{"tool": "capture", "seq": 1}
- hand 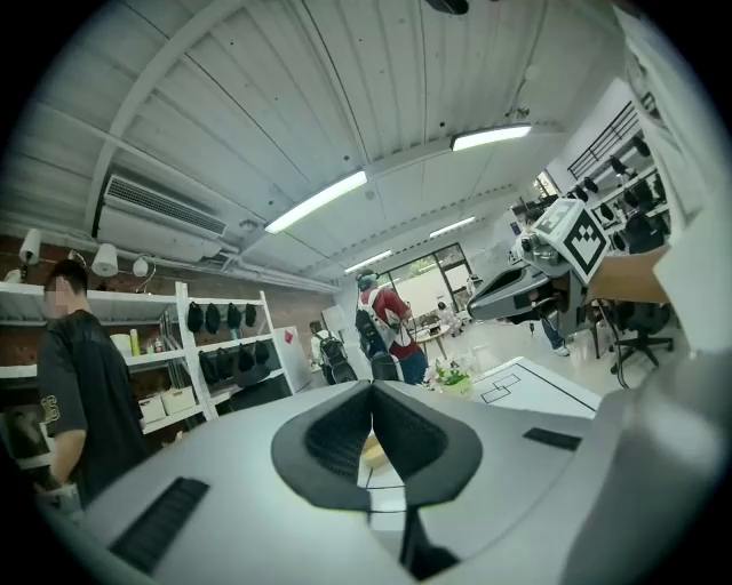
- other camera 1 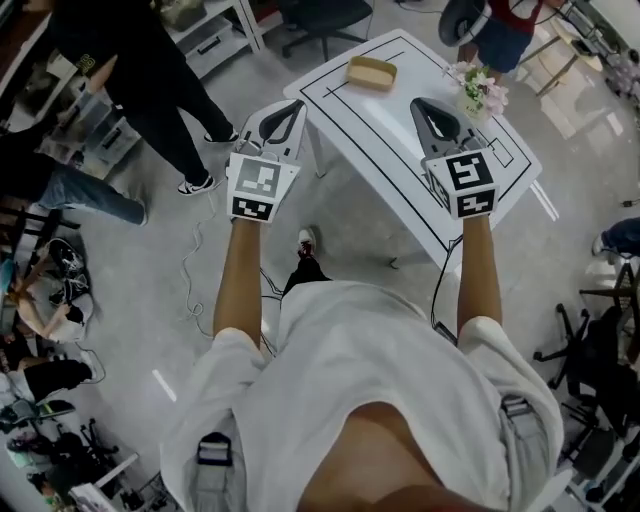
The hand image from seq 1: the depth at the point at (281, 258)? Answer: 319 cm
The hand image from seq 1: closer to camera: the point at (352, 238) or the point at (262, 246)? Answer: the point at (262, 246)
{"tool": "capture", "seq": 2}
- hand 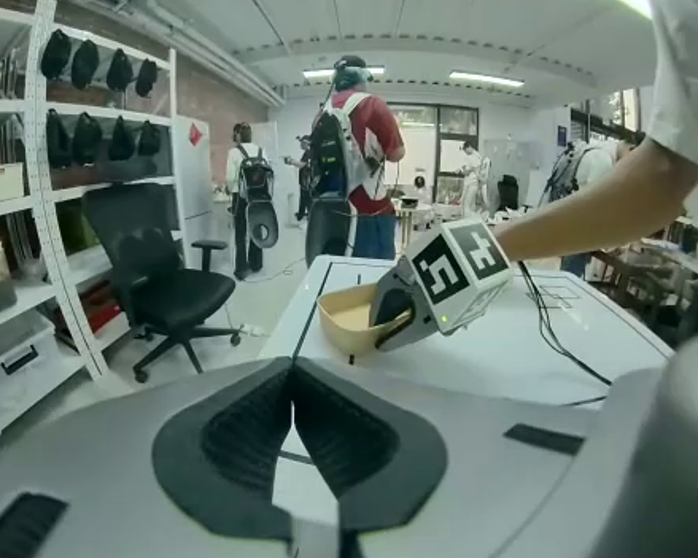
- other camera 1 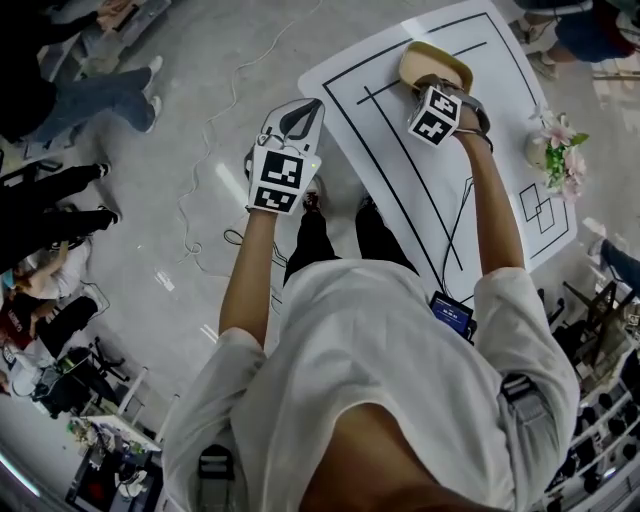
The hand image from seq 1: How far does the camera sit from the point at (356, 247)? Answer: 387 cm
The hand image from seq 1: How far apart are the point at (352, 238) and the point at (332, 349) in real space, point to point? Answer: 231 cm
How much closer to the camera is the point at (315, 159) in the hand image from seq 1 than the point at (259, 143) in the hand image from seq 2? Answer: 207 cm
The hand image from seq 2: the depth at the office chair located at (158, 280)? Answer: 109 cm
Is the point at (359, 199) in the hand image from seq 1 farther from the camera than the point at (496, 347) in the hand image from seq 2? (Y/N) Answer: Y
